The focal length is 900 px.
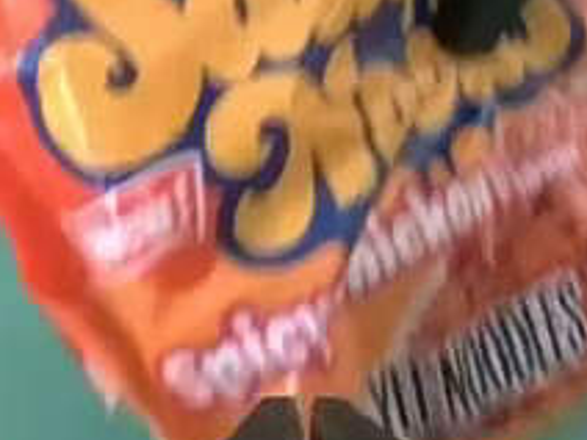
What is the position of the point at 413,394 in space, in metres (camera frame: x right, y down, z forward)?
(0.017, 0.026, 0.132)

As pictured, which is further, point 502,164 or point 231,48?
point 502,164

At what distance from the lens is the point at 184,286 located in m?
0.113

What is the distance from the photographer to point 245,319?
11.4 cm

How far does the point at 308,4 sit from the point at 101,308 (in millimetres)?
46

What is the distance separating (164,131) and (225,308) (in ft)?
0.077

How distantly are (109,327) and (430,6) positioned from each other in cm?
6.3

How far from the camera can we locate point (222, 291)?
0.114 metres

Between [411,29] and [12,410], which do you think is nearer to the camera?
[411,29]

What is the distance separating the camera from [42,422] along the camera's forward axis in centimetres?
16.1

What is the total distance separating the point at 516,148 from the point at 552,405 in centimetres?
4.2

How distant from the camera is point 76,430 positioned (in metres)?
0.161

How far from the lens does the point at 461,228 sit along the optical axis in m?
0.134

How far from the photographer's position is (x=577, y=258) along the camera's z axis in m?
0.146

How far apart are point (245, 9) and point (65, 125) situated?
26mm

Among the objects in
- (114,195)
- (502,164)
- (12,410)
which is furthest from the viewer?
(12,410)

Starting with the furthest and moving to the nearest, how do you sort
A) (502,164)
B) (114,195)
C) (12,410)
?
1. (12,410)
2. (502,164)
3. (114,195)

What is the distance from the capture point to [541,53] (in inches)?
5.62

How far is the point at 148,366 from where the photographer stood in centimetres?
11.3

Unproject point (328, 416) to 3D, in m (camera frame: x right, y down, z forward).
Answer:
(0.004, 0.022, 0.098)

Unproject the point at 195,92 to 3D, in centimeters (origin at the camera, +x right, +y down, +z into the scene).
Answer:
(-1.2, -1.6, 11.1)
